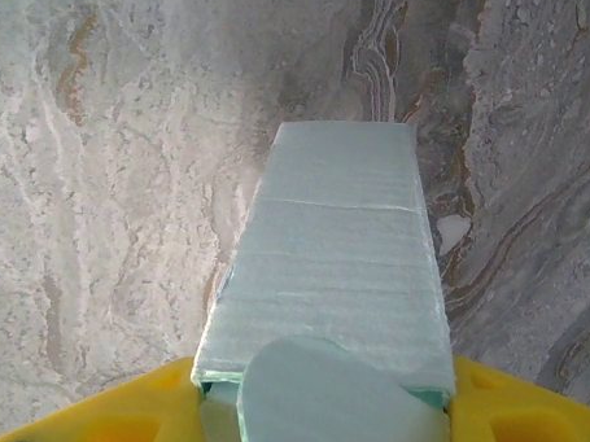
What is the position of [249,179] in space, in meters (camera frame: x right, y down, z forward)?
(-0.016, -0.015, 0.186)

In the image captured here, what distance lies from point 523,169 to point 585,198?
5.2 cm

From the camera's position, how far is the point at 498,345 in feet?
0.963

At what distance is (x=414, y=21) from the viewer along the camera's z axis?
17.5cm

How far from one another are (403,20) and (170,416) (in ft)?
0.496

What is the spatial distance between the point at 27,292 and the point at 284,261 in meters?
0.127

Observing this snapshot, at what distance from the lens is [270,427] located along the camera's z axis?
0.072 m

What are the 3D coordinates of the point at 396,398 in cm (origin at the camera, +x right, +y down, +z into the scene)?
(1.5, 2.6, 7.5)

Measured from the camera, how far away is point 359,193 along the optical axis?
11.5 centimetres

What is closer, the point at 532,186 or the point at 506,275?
the point at 532,186

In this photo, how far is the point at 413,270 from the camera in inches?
3.71

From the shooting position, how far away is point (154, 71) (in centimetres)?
15.7

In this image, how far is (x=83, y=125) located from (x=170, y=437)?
0.119 metres

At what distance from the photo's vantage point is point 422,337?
8.3 centimetres

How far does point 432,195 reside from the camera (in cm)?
21.9

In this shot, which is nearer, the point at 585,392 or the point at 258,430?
the point at 258,430

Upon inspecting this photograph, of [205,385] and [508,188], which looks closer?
[205,385]

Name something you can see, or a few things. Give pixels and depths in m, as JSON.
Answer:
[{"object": "paper box", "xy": [337, 261], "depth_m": 0.096}]
